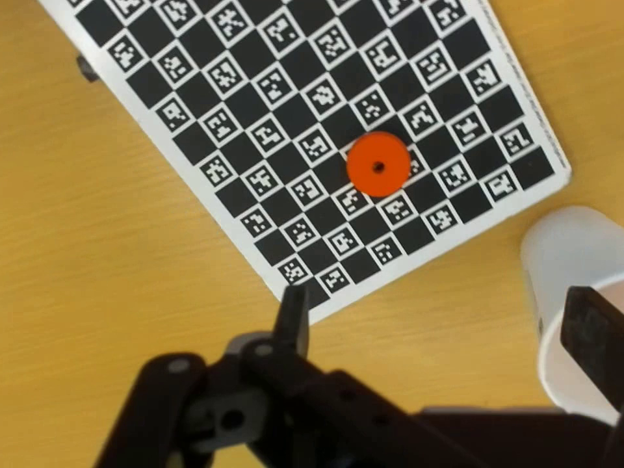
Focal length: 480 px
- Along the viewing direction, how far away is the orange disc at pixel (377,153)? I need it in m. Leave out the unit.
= 0.268
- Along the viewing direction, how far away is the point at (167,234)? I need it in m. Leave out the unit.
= 0.344
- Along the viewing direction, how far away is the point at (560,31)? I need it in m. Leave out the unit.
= 0.246
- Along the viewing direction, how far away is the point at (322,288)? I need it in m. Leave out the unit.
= 0.315
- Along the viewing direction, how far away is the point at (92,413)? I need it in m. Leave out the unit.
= 0.438
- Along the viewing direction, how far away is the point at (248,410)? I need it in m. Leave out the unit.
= 0.115
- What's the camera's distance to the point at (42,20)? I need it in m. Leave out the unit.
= 0.296
